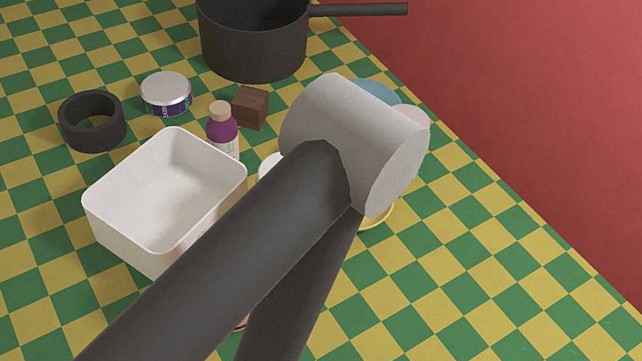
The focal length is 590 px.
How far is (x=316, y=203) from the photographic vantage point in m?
0.304

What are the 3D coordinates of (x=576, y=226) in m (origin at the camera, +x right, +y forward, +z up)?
(0.470, 1.090, -0.084)

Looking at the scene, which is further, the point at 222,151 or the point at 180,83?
the point at 180,83

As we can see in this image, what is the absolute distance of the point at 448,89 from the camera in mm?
1249

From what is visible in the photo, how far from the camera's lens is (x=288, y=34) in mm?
989

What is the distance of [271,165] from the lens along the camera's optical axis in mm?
740

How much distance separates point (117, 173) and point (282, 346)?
497 mm

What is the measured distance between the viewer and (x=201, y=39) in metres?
1.039

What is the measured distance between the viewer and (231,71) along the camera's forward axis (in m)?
1.031

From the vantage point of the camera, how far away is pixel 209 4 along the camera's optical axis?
1.080m

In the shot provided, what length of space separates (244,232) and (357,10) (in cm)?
78.1

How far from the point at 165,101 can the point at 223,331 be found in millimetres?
727

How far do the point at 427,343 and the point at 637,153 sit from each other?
463 mm

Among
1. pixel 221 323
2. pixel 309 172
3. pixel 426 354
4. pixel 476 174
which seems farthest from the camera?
pixel 476 174

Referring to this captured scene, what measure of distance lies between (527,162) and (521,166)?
2.1 centimetres

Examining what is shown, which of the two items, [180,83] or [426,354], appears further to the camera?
[180,83]

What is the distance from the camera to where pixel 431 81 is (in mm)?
1289

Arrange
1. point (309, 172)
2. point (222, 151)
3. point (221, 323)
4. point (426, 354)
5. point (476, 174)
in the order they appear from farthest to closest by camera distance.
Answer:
point (476, 174)
point (222, 151)
point (426, 354)
point (309, 172)
point (221, 323)

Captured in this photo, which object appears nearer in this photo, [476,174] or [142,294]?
[142,294]

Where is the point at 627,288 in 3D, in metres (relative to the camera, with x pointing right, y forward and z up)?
(0.540, 1.042, -0.190)

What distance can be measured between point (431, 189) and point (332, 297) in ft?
0.815

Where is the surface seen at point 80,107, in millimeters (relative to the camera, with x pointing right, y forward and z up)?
(-387, 945, 117)

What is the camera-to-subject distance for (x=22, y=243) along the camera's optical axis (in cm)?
81.0
